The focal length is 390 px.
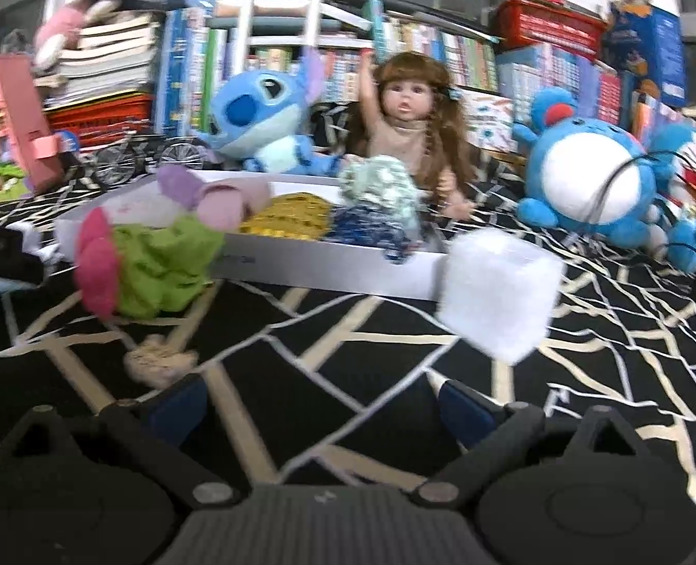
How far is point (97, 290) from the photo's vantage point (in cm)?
17.3

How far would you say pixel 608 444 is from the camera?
7.5 centimetres

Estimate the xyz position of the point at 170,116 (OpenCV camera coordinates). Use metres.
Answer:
(-0.295, -0.283, 0.561)

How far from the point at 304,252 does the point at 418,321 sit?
0.084m

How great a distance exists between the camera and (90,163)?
52.7 centimetres

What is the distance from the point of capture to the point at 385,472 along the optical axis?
13.1 centimetres

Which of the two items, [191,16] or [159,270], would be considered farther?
[191,16]

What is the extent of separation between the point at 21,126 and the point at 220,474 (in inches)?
24.77

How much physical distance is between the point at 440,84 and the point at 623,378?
43.7 cm

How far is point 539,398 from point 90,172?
2.276ft

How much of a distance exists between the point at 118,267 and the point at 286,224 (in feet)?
0.416

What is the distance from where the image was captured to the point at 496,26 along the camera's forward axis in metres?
0.668

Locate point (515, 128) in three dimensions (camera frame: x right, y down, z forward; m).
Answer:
(0.266, -0.242, 0.536)

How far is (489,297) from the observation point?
0.682 ft

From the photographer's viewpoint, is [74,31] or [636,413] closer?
[636,413]

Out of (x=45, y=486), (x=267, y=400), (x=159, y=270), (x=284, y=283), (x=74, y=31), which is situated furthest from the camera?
(x=74, y=31)

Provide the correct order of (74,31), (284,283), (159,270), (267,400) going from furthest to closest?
1. (74,31)
2. (284,283)
3. (159,270)
4. (267,400)

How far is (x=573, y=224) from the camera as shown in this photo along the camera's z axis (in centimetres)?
48.4

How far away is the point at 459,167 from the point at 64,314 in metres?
0.480

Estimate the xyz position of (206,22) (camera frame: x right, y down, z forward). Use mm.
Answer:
(-230, -438, 510)

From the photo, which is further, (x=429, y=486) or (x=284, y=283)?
(x=284, y=283)

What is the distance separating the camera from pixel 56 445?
6.2 cm

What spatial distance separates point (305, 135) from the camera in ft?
1.805
